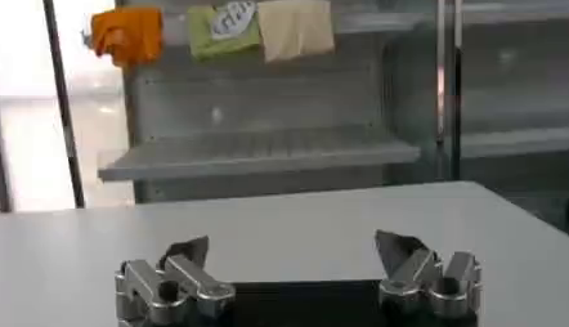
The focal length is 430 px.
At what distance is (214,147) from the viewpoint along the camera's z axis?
1359 millimetres

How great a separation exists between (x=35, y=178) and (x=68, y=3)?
2.448 feet

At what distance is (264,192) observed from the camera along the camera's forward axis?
5.060 feet

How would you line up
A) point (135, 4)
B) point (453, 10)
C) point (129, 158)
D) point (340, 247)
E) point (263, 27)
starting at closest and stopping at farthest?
point (340, 247) → point (453, 10) → point (263, 27) → point (129, 158) → point (135, 4)

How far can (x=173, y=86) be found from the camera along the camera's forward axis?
1506 mm

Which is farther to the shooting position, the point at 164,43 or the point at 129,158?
the point at 129,158

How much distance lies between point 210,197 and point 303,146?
0.46 metres

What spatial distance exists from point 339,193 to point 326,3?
0.65 meters

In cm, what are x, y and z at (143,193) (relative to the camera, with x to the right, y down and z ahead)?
(-50.9, 10.9, 153.9)

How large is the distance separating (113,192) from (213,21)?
715 mm

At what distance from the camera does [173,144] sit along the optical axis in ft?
4.67

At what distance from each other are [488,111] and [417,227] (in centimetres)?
121.8

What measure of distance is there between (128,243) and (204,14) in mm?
778

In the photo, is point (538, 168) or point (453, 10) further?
point (538, 168)

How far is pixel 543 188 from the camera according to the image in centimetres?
159.5

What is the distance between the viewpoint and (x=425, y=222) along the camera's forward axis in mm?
519

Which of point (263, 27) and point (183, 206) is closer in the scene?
point (183, 206)

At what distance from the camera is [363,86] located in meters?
1.51

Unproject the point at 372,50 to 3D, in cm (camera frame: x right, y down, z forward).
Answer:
(30.7, -39.3, 148.0)

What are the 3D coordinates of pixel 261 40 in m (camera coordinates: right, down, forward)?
(-0.059, -0.320, 1.105)

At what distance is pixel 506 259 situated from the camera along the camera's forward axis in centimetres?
41.4

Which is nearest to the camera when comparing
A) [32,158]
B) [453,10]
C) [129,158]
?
[453,10]

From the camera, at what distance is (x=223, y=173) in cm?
117.8
